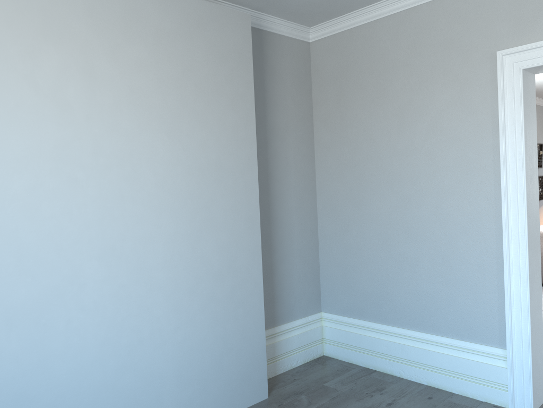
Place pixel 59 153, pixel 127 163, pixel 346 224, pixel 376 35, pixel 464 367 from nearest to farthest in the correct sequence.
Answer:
pixel 59 153 → pixel 127 163 → pixel 464 367 → pixel 376 35 → pixel 346 224

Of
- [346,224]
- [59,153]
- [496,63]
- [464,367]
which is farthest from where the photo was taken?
[346,224]

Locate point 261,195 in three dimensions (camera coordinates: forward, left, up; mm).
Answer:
(3583, 75, 43)

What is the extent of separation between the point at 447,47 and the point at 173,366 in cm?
266

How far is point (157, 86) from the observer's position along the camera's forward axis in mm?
2666

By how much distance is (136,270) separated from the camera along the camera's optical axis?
2558 mm

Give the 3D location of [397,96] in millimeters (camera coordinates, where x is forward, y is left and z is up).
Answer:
(3413, -918, 757)

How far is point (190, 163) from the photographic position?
111 inches

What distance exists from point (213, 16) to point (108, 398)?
2286 mm

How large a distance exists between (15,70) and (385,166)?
8.08 ft

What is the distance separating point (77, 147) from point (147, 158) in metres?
0.39

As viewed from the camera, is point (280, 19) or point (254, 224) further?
point (280, 19)

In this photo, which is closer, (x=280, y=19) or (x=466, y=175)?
(x=466, y=175)

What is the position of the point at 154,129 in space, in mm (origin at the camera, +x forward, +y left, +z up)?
(2648, 661, 399)

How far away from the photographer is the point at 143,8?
8.57ft

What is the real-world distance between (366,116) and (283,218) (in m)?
1.02

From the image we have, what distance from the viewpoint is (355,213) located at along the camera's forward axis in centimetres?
374

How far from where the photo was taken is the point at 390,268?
3533 millimetres

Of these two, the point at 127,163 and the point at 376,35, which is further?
the point at 376,35

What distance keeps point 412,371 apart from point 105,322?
2193mm

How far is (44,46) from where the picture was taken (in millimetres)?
2249

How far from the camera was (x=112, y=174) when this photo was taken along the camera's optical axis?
2473mm

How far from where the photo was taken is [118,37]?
8.23 feet
